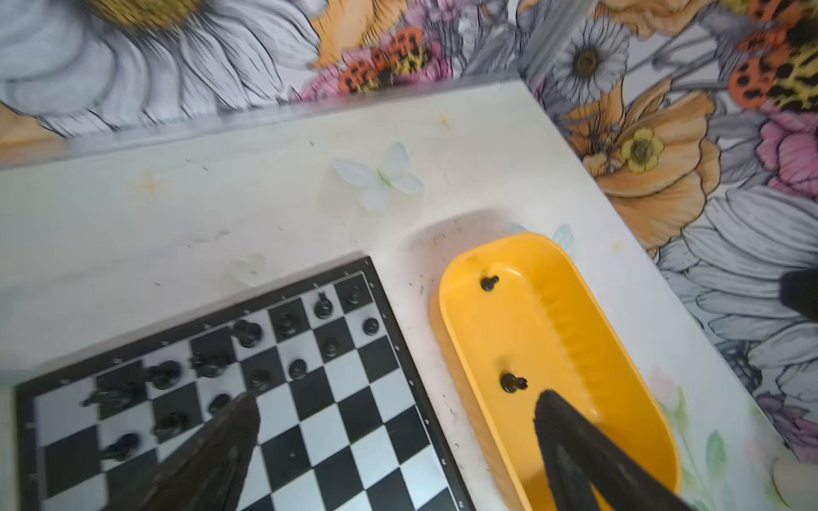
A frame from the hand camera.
Where, left or right, would the black pawn at pixel (248, 332) be in a top-bottom flipped copy of the picture?

left

If you cut the photo in half but wanted to keep the part of the yellow tray at pixel (532, 328), which half would you keep, left or right?

right

From the camera's perspective, if the gripper moves sideways to knock the black pawn at pixel (248, 332) aside, is the gripper side farthest from the black pawn at pixel (248, 332) its left or right?

right

